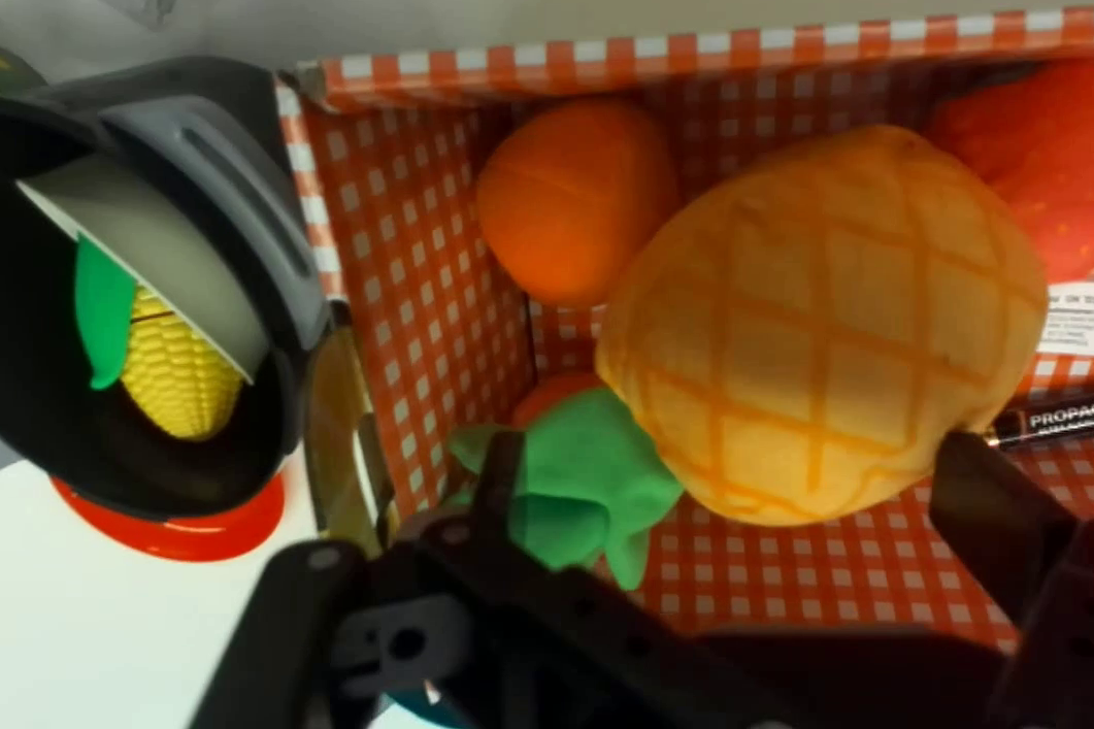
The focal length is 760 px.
Input: In the real world, how wide is the plushy at column 827, row 309? Tell me briefly.
Output: roughly 90 mm
Input: What's the range from the camera to the plushy at column 827, row 309? Tell me briefly.
Output: 146 mm, roughly.
